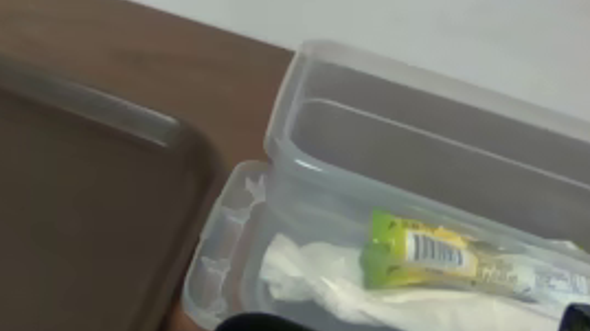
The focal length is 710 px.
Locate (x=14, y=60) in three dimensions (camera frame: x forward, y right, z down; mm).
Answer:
(444, -184, -69)

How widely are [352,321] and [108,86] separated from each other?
24.0 cm

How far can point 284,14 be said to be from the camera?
0.599 meters

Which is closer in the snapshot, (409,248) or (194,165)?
(409,248)

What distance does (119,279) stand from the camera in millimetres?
335

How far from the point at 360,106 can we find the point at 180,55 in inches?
7.87

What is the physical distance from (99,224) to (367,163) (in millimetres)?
150

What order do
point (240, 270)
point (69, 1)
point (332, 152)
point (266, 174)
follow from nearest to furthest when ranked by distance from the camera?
1. point (240, 270)
2. point (332, 152)
3. point (266, 174)
4. point (69, 1)

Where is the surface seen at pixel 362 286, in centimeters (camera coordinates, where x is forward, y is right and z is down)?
(35.8, 3.1, 5.8)

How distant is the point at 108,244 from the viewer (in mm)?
350

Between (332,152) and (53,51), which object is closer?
(332,152)

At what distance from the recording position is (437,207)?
37.4cm

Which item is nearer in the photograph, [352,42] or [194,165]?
[194,165]

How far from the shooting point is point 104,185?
38.8cm

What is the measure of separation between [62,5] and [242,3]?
0.495 ft

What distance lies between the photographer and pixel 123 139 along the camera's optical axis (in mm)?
429

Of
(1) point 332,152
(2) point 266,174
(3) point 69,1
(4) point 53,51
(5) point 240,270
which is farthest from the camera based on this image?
(3) point 69,1

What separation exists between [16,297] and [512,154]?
266 mm

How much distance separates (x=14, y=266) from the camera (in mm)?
318

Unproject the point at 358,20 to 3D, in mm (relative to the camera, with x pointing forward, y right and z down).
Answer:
(597, 51, -121)

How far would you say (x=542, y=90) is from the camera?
61.5 cm

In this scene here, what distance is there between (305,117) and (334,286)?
95 millimetres

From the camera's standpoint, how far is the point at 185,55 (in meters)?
0.548
